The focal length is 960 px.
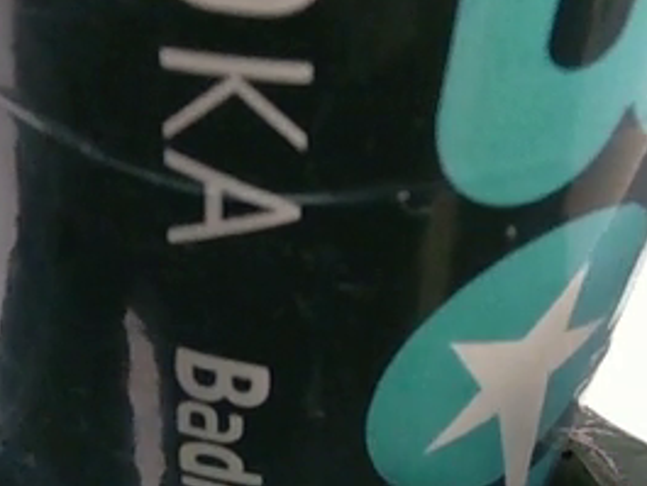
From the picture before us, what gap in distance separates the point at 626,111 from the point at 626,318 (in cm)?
25.4

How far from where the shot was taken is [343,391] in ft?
0.23

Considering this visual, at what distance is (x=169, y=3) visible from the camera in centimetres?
5.2

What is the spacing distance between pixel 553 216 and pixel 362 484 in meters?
0.03

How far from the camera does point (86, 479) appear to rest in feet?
0.27

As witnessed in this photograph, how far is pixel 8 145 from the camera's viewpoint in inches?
2.46

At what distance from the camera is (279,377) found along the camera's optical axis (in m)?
0.07

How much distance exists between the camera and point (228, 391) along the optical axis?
70 millimetres

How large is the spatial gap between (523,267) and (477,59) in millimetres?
18

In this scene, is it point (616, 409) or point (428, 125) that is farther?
point (616, 409)

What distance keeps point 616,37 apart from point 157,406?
42 mm

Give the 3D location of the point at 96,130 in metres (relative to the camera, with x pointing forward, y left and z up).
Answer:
(0.059, 0.014, 0.007)

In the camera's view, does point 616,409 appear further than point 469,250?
Yes

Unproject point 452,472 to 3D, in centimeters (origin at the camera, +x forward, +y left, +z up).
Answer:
(8.1, -1.1, -1.9)

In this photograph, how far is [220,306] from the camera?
0.07m

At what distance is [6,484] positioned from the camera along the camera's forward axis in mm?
97

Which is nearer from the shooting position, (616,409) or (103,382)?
(103,382)

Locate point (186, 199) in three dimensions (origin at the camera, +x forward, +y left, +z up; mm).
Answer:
(60, 9, 3)

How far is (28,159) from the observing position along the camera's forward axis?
62mm

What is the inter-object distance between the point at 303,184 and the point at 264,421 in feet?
0.07
